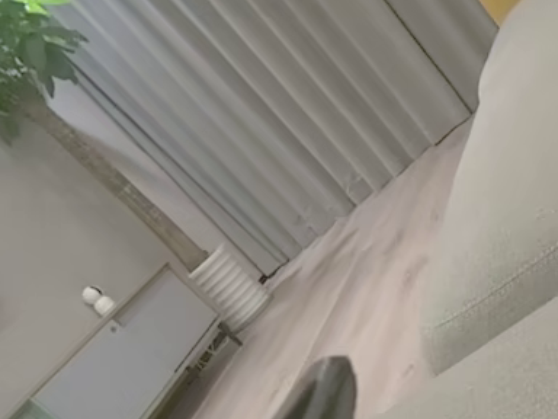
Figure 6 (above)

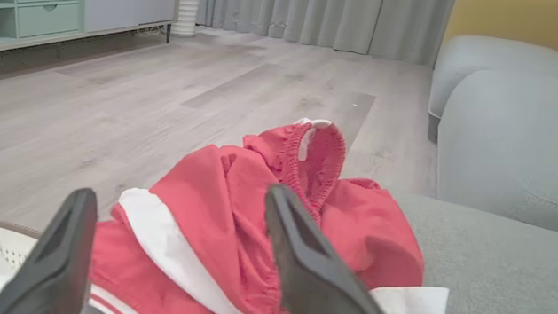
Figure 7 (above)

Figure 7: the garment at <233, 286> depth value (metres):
0.26
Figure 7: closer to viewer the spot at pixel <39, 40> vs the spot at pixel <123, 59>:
spot at pixel <39, 40>
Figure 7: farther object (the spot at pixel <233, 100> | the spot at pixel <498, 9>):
spot at pixel <498, 9>
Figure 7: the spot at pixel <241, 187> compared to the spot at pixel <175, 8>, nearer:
spot at pixel <241, 187>
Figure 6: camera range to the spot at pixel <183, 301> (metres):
3.36
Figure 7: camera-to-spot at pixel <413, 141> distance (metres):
1.93
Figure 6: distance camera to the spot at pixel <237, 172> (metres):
4.40
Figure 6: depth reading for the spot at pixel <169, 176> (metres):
4.51
